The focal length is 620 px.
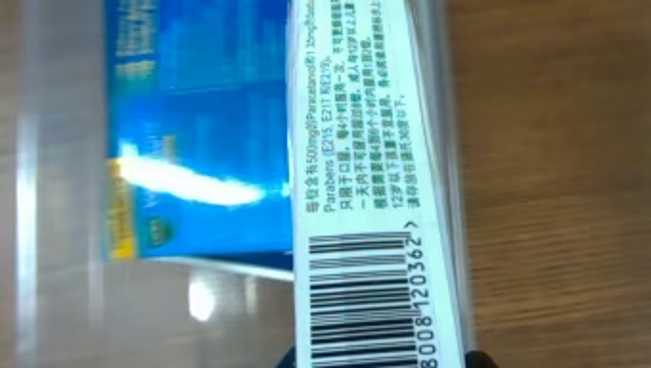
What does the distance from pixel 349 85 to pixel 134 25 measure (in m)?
0.139

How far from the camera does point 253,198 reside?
209 mm

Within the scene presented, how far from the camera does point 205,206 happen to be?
213 millimetres

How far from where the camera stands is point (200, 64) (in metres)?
0.216

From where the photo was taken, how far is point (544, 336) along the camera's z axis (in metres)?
0.257

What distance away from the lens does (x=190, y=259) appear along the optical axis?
8.80 inches

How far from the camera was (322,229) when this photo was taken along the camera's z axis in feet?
0.308

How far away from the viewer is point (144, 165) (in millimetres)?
218

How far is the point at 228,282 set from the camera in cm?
28.9

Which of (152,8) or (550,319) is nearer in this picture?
(152,8)

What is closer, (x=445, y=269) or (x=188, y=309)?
(x=445, y=269)

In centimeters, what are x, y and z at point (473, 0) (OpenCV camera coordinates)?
(6.8, -8.4, 27.5)

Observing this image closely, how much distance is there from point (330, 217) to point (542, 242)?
19.1 cm

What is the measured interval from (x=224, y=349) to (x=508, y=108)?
165 mm

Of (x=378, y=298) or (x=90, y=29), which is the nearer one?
(x=378, y=298)

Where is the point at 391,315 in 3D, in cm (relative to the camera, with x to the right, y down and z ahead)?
(0.9, 1.8, 8.6)

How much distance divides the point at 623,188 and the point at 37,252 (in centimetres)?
26.9

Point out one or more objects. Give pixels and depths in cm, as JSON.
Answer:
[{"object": "white Panadol box", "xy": [362, 150], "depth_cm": 10.1}]
